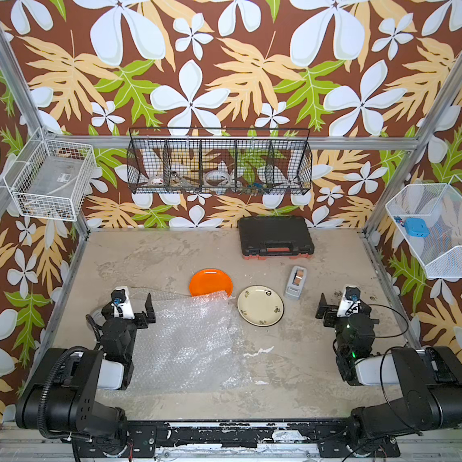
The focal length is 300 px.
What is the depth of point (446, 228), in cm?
84.5
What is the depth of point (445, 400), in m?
0.444
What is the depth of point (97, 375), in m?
0.506
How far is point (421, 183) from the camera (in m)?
0.963
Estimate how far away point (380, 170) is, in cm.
105.4
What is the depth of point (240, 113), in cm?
89.1
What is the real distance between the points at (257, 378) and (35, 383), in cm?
58.7
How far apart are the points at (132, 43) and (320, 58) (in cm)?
48.7
